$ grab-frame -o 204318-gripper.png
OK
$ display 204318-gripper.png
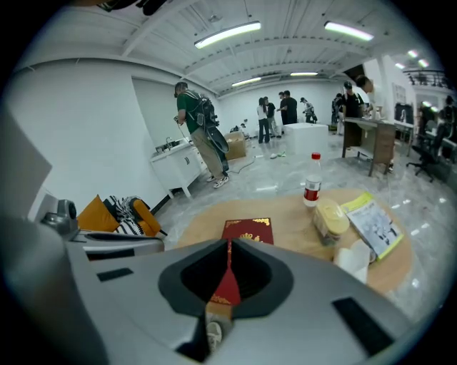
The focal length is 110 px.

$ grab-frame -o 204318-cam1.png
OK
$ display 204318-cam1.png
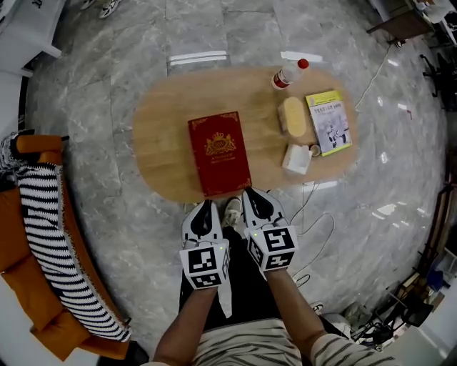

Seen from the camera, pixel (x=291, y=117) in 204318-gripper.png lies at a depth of 9.6 ft.
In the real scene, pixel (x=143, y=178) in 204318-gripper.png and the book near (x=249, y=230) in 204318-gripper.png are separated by 5.8 ft, point to point.
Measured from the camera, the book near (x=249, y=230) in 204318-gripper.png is 1.1 ft away.
